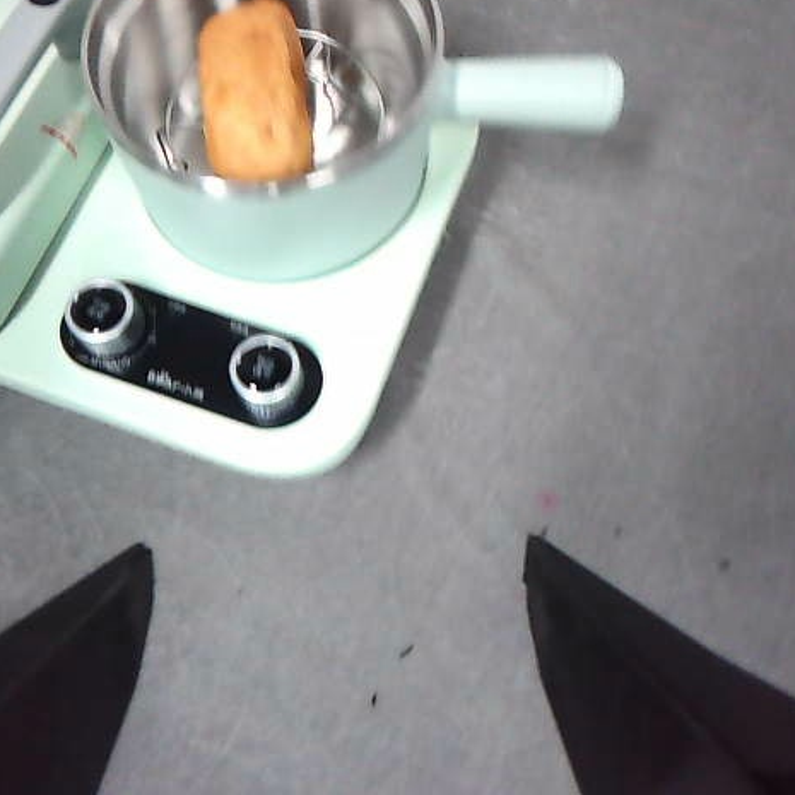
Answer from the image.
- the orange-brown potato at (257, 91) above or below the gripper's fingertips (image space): above
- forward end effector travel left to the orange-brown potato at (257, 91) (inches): 9.7
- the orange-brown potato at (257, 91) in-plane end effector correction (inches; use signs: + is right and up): [-1.3, +2.7]
